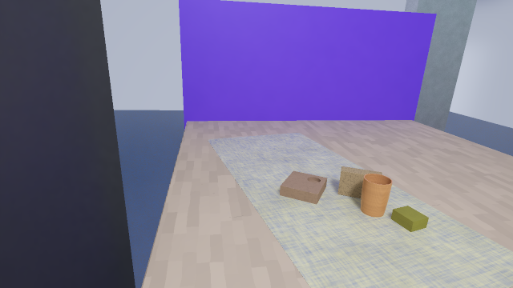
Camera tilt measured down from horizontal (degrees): 18 deg
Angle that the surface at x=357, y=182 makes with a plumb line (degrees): 0 deg
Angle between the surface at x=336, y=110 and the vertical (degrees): 0 deg
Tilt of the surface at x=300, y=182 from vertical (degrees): 90 deg
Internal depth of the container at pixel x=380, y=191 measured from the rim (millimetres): 54 millimetres
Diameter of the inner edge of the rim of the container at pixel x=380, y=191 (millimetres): 42 millimetres
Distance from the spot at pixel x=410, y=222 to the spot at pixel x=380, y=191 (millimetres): 62 millimetres
